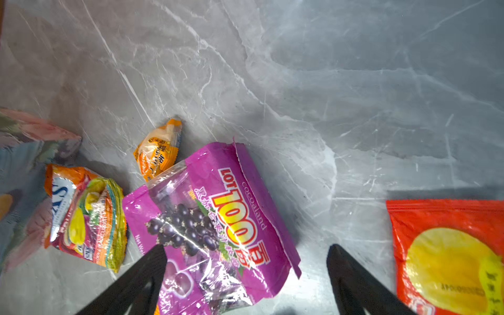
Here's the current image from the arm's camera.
To slide the small orange packet at (156, 152) toward the centre of the photo, which side of it should I push, right or left?
left
Sweeping your gaze up the frame from its lower edge, which would you notice first, the magenta pouch or the small orange packet at (156, 152)?
the magenta pouch
